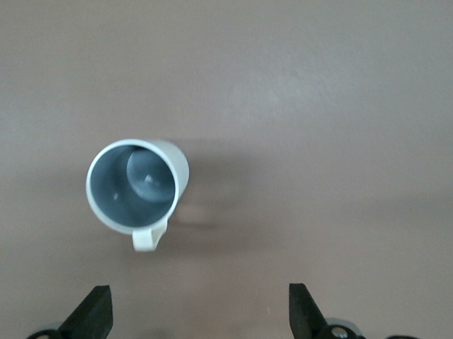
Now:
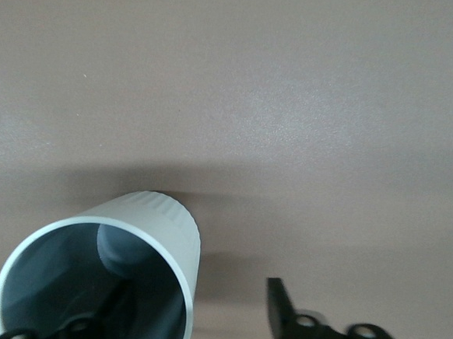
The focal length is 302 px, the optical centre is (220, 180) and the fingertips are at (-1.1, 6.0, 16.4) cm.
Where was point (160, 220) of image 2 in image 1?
[162, 142]
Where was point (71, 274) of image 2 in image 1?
[113, 182]
